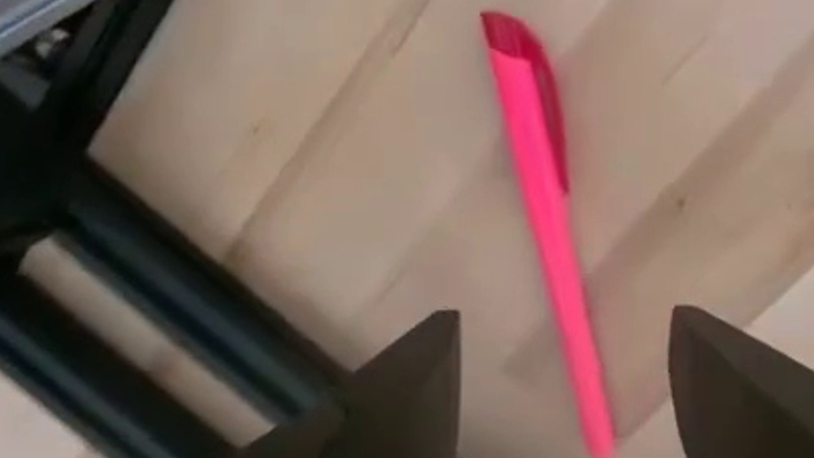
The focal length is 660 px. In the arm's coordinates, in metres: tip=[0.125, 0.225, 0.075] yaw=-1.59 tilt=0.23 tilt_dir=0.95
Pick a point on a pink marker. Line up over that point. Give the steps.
Pink marker: pixel (545, 219)
Going straight down, the gripper lands at: (599, 221)
Error right in the picture: about -0.015 m
Error up in the picture: about 0.002 m
Picture right, in the arm's axes = (cos(yaw), sin(yaw)) = (cos(-1.59), sin(-1.59)) = (-0.019, -1.000)
Picture up, in the arm's axes = (-sin(yaw), cos(yaw)) = (1.000, -0.019)
Move = error right * picture right + error up * picture up = -0.015 * (-0.019, -1.000) + 0.002 * (1.000, -0.019) = (0.002, 0.015) m
Target = tip + move = (0.125, 0.225) + (0.002, 0.015) = (0.127, 0.240) m
Distance to move = sqrt(0.002^2 + 0.015^2) = 0.015 m
Lined up already (within 0.02 m)? 0.015 < 0.02, so yes
